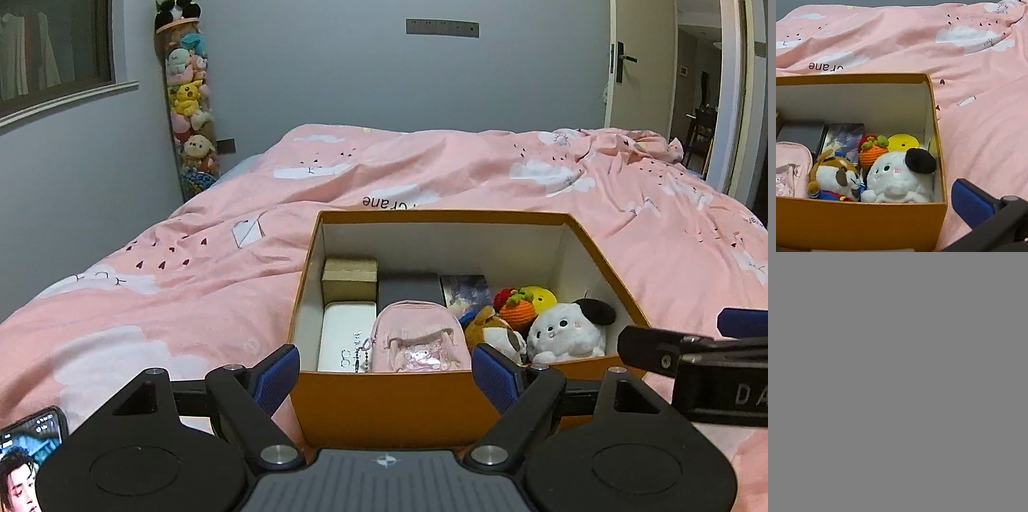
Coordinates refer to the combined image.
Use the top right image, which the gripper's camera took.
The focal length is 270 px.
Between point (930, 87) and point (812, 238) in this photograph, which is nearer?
point (812, 238)

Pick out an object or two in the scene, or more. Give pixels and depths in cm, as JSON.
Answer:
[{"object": "brown dog plush", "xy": [837, 177], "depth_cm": 30.7}, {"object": "black ear", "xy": [921, 161], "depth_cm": 29.7}, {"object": "orange cardboard box", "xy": [853, 226], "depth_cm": 24.7}, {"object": "pink mini backpack", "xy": [779, 168], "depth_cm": 31.0}]

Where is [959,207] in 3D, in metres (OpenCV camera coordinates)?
(0.028, 0.039, 0.127)

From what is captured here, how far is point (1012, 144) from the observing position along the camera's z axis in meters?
0.303

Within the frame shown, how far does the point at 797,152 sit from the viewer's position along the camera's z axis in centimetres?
34.5

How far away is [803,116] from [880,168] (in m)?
0.184

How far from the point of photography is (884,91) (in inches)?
15.63

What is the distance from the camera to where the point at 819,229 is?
0.831ft

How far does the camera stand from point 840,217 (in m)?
0.237

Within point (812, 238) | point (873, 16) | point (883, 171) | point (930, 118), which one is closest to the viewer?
point (812, 238)

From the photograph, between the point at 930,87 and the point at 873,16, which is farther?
the point at 873,16

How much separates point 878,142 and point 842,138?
69 millimetres

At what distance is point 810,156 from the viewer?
1.121ft

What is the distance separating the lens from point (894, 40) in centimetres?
67.3

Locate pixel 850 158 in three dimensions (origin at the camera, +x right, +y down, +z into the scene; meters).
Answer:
(-0.070, 0.046, 0.379)

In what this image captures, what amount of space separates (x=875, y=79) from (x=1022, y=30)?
661 millimetres

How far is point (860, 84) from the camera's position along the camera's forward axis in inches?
15.36

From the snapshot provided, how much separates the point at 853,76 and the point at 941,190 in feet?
0.694
